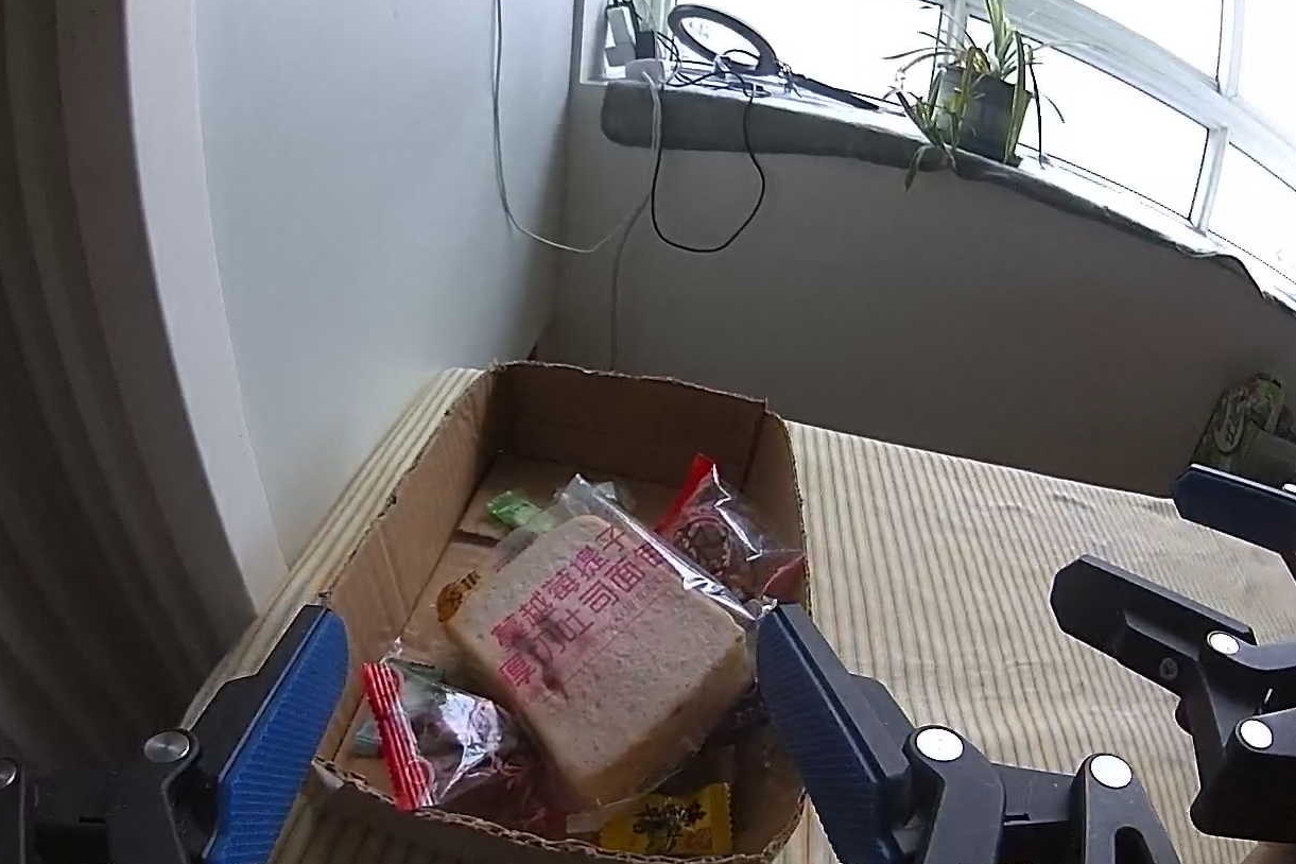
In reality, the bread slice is 3 inches wide.
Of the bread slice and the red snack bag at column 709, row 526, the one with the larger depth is the red snack bag.
